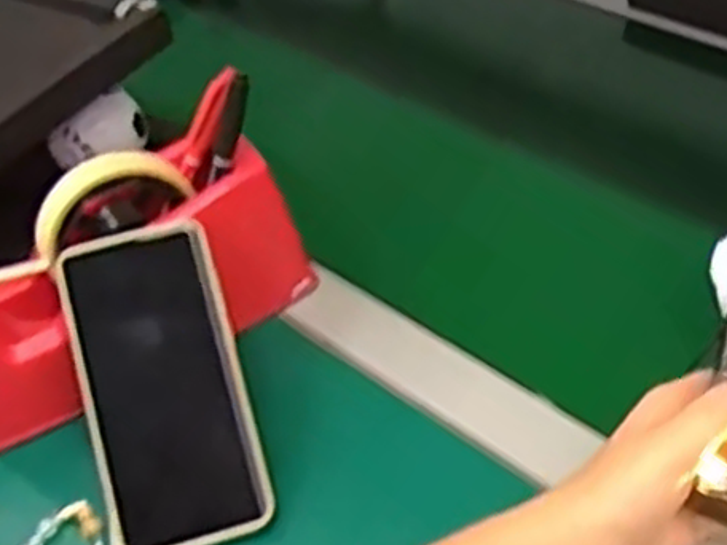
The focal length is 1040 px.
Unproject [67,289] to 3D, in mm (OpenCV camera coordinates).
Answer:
(-151, 9, 546)

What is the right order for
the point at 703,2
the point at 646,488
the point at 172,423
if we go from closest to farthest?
the point at 646,488
the point at 172,423
the point at 703,2

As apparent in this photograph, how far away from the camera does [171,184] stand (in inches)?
22.60

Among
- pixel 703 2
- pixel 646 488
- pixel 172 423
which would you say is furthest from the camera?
pixel 703 2

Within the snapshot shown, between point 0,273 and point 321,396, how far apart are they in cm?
18.0

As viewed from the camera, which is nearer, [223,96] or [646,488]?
[646,488]

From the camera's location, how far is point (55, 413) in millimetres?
585

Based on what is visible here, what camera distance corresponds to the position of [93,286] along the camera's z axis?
1.774ft

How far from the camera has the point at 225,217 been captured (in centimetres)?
56.5

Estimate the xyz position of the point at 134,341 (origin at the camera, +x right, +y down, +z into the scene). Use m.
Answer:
(-0.115, 0.035, 0.536)

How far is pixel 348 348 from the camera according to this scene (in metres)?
0.605

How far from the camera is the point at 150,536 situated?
50.6 cm

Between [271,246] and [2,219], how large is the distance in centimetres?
17.7

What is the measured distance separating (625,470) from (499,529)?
57 millimetres

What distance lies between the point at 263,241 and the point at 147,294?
78 millimetres

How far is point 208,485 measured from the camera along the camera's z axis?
50.7 cm

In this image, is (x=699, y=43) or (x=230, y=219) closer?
(x=230, y=219)

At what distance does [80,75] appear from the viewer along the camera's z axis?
645 mm

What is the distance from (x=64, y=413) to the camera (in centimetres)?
58.8

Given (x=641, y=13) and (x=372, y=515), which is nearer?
(x=372, y=515)

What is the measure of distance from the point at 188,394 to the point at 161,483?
45mm

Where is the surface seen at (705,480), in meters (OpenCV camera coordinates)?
(0.139, 0.085, 0.416)

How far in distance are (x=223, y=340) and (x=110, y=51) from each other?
0.228 meters
